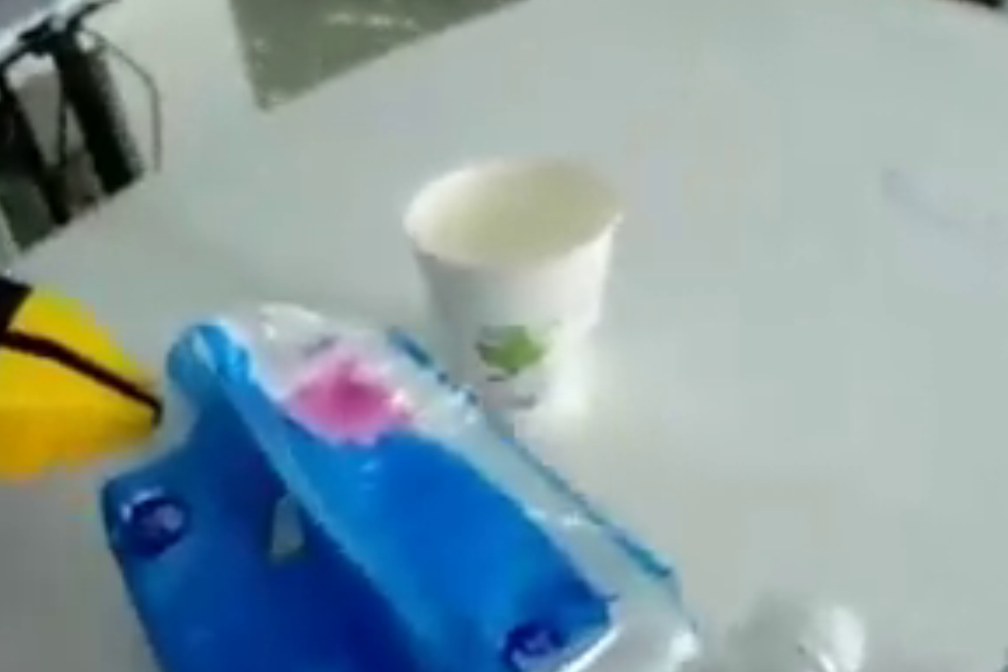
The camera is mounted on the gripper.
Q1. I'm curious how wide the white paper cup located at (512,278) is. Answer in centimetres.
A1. 6.0cm

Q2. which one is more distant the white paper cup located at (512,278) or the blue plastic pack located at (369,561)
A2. The white paper cup

